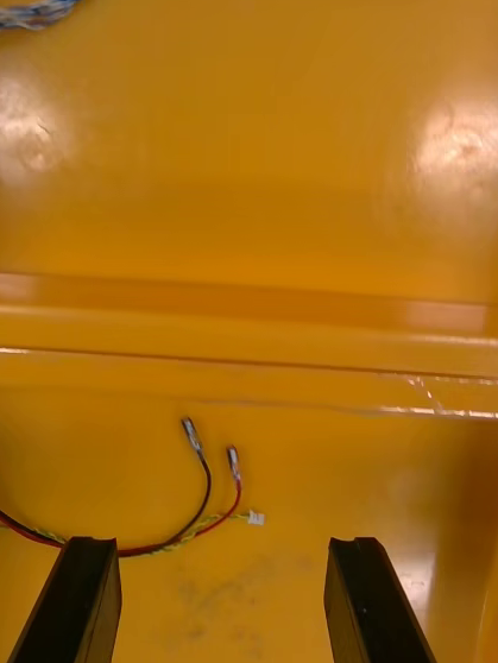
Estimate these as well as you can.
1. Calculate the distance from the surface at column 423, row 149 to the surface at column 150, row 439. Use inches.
7.6 inches
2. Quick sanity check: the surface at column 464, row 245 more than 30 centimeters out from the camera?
nope
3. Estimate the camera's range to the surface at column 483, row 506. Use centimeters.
The surface at column 483, row 506 sits about 26.1 centimeters away.
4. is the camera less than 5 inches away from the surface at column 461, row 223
nope
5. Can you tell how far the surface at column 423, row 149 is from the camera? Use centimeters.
Roughly 21.9 centimeters.
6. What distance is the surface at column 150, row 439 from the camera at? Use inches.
9.4 inches from the camera.
